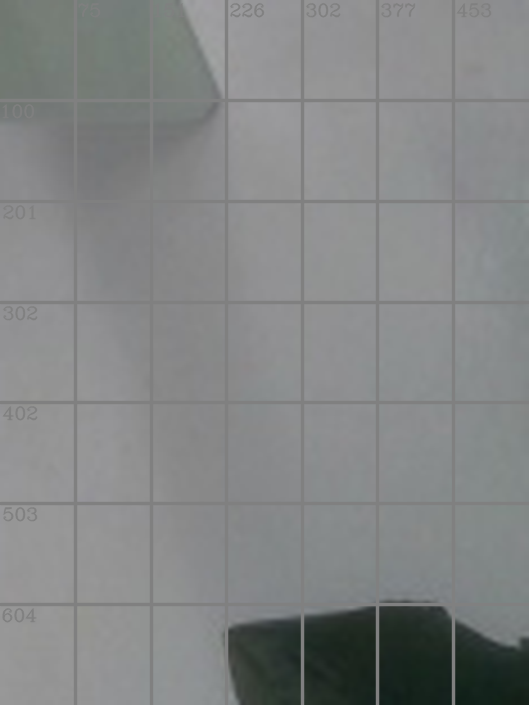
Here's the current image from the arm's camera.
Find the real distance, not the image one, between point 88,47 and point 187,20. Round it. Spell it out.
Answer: Three centimetres
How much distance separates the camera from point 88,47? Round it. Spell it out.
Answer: Nineteen centimetres
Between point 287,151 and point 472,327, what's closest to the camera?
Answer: Point 472,327
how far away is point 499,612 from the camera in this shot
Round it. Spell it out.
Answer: Fifteen centimetres
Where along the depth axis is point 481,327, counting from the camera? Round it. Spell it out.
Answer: Sixteen centimetres
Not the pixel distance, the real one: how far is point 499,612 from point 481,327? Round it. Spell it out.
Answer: Four centimetres
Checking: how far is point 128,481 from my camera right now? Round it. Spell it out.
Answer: Twenty-one centimetres
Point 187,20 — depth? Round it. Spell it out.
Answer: Twenty centimetres
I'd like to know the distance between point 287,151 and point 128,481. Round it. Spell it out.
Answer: Eight centimetres
